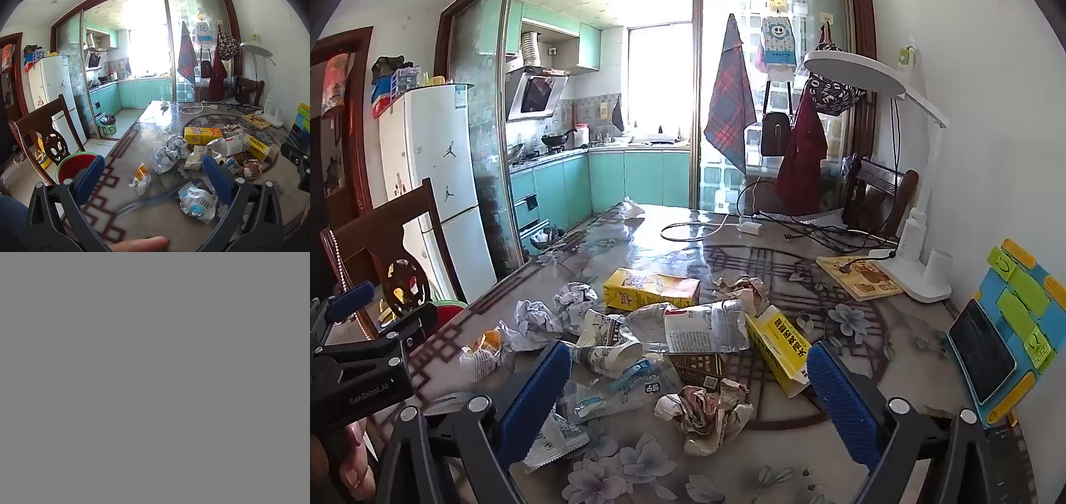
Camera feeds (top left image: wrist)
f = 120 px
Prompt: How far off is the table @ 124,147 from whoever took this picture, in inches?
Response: The camera is 15.8 in from the table @ 124,147.

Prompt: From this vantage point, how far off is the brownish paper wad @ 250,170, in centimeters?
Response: Roughly 19.1 cm from the viewpoint.

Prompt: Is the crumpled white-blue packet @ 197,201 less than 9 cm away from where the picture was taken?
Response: no

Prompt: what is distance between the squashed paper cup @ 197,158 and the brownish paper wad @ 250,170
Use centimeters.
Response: Around 14.6 cm.

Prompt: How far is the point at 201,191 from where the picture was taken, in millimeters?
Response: Roughly 195 mm from the viewpoint.

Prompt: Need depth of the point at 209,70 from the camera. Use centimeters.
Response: Roughly 104.5 cm.

